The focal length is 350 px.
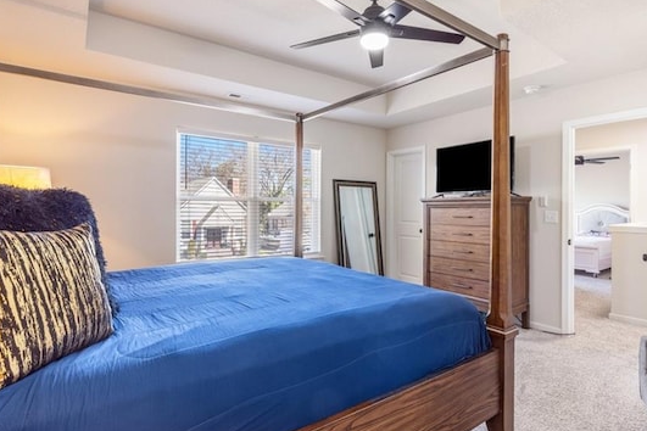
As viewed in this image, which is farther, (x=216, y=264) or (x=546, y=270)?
(x=546, y=270)

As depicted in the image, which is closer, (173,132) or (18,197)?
(18,197)

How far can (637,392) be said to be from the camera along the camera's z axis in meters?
2.31

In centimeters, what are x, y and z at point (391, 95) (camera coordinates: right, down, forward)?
(88, -155, 448)

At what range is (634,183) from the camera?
19.0ft

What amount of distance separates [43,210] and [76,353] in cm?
65

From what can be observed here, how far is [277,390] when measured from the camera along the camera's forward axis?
114 cm

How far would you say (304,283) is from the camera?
2018mm

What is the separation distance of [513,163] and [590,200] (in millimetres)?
5004

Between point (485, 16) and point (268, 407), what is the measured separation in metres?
2.97

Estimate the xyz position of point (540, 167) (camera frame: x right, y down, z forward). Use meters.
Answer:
(2.29, -0.51, 3.63)

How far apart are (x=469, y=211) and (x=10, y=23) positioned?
3925 mm

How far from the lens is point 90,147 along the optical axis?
3.28m

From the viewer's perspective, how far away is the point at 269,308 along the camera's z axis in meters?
1.48

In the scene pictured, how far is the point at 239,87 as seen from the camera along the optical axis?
3.46 meters

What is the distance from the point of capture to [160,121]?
361 centimetres

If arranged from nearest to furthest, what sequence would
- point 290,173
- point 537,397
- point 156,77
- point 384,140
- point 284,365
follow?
point 284,365, point 537,397, point 156,77, point 290,173, point 384,140

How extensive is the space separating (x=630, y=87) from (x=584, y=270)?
4356 millimetres

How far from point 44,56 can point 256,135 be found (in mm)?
1983

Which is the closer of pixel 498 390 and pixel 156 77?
pixel 498 390

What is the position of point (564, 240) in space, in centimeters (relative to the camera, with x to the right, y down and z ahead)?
(240, 25, 343)

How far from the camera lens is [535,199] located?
12.0ft

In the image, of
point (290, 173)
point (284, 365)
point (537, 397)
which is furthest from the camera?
point (290, 173)
